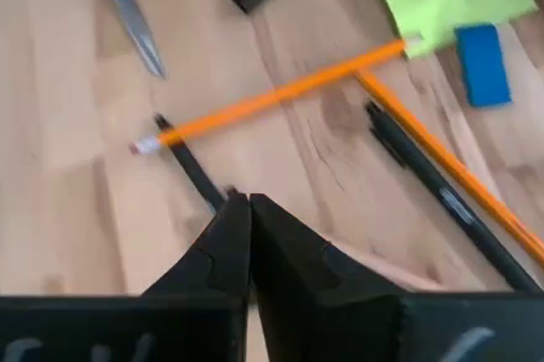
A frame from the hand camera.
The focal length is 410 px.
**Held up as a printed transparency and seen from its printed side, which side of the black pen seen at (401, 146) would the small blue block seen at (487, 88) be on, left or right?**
Right.

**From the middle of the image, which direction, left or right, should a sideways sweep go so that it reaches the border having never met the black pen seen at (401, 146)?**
Left.

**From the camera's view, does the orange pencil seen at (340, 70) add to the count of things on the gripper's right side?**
Yes.

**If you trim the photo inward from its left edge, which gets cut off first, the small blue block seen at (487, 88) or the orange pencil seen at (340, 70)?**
The orange pencil.

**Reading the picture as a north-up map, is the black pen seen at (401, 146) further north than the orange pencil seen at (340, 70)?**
No.

